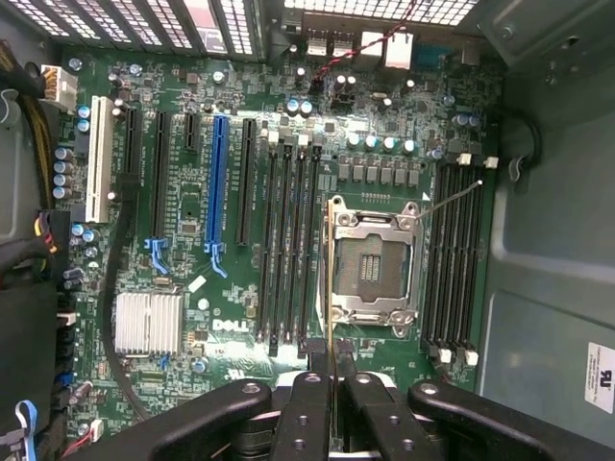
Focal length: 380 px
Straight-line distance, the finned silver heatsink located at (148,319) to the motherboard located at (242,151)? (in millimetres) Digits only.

138

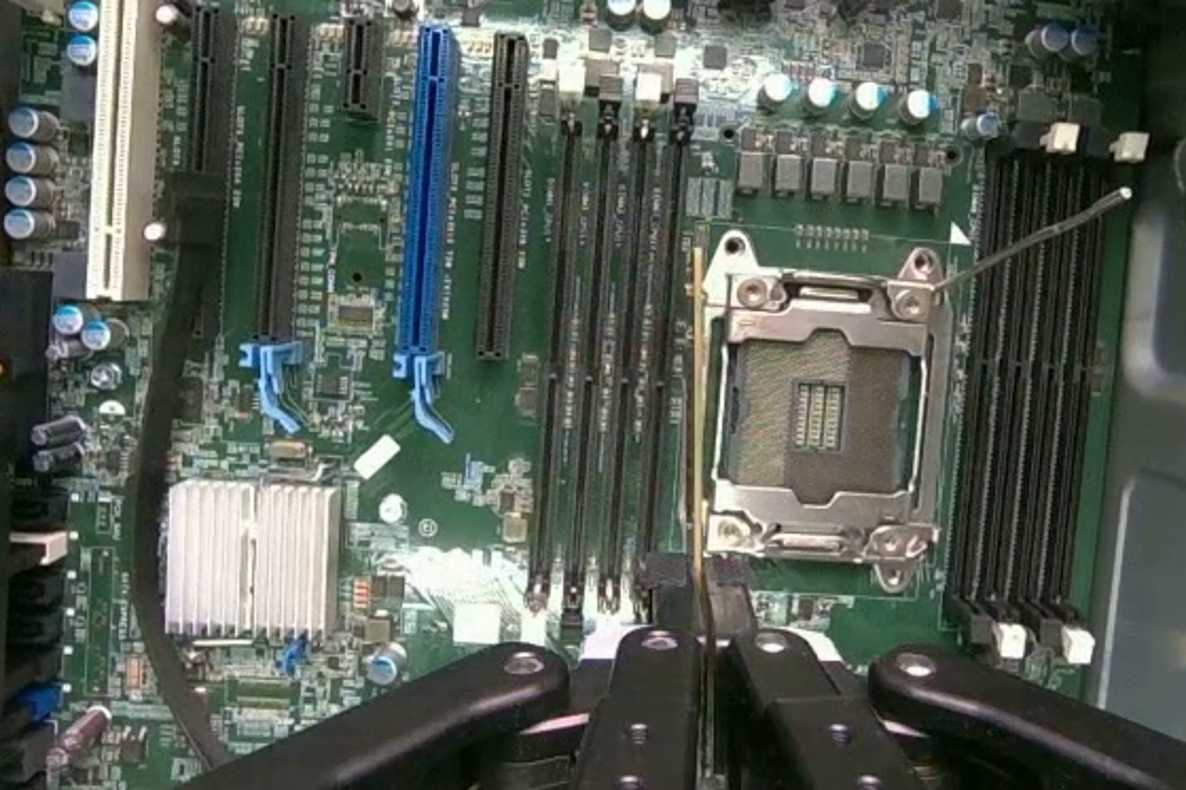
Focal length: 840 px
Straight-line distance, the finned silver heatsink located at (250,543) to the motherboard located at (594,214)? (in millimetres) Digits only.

133

